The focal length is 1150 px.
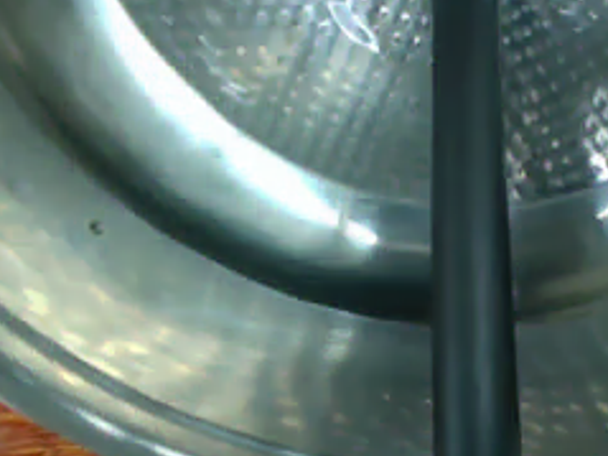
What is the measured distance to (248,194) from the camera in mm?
343

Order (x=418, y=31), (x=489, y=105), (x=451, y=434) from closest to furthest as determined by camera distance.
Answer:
(x=451, y=434) → (x=489, y=105) → (x=418, y=31)

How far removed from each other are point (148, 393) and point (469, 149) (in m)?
0.153

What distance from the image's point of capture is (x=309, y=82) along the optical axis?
328 mm

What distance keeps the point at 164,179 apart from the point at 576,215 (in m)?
0.117

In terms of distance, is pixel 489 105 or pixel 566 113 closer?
pixel 489 105

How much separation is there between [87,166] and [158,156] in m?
0.020

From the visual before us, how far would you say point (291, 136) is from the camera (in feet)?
1.111

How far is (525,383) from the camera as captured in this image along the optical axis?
0.312m

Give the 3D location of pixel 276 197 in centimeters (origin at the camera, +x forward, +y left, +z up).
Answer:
(34.4, 0.8, 0.9)

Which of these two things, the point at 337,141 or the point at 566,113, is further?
the point at 337,141

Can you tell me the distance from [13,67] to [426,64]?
10.7 cm

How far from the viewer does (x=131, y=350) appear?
31.2cm

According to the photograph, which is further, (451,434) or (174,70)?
(174,70)

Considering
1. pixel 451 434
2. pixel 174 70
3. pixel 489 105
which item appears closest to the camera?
pixel 451 434

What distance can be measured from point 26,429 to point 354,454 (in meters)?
0.186

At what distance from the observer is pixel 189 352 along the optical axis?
0.318 m

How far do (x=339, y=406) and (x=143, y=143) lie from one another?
9.1 centimetres

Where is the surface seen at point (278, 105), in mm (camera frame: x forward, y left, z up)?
(334, 7, 35)

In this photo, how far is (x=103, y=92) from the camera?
12.96 inches

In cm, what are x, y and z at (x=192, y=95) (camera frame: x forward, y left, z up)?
(33.6, 3.1, 3.7)

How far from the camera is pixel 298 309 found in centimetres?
33.5

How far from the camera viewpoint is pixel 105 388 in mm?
303
